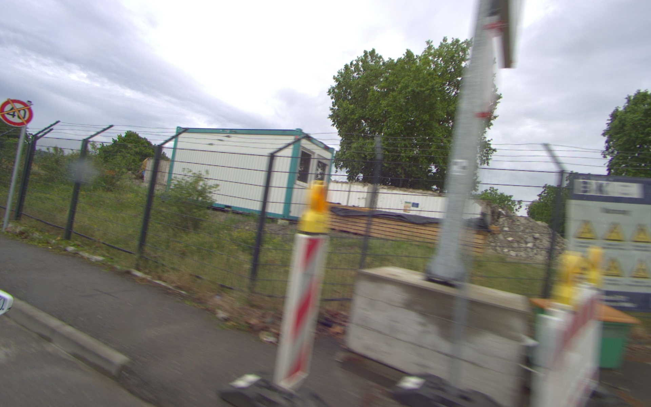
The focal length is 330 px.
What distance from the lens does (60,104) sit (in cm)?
812

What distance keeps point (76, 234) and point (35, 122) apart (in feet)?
8.60

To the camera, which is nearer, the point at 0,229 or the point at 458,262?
the point at 458,262

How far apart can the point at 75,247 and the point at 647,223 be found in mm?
9461

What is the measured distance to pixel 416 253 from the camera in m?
6.77

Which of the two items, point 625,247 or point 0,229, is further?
point 0,229

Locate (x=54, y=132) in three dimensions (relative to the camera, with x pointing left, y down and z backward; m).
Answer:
(6.88, -1.96, -8.44)

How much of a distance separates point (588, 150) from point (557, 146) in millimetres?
471

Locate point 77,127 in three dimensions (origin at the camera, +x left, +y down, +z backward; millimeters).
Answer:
(5985, -1967, -8039)

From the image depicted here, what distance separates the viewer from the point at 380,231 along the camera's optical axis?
989 cm

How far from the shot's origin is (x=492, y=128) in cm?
246

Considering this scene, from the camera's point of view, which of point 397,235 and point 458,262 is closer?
point 458,262

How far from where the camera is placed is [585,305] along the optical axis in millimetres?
2598

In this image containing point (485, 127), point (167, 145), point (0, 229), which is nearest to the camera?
point (485, 127)

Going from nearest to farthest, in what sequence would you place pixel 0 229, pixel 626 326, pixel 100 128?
pixel 626 326 → pixel 100 128 → pixel 0 229

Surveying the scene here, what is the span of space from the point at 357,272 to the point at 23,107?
8.34 metres

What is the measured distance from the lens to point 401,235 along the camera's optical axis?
31.5 ft

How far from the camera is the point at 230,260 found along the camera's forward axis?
7.13 metres

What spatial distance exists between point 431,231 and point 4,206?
40.8 ft

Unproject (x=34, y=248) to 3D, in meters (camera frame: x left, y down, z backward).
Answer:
(5.78, 0.67, -6.61)

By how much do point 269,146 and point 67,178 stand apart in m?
8.91

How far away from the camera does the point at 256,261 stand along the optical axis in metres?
6.26

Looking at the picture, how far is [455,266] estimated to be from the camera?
3.35 meters
